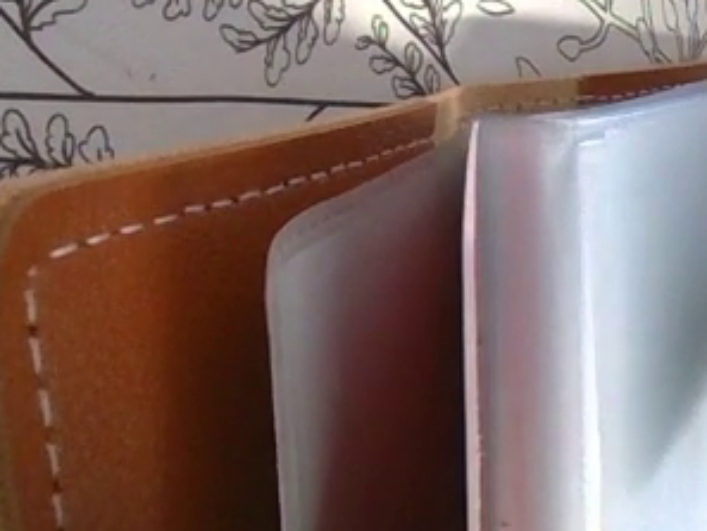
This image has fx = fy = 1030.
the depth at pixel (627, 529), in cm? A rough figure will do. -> 13 cm
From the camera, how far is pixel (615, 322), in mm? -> 126 mm
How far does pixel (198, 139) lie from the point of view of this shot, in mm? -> 104 mm
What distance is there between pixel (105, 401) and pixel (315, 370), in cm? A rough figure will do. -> 2 cm
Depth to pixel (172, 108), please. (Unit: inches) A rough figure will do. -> 4 in
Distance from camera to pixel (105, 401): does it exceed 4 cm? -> yes
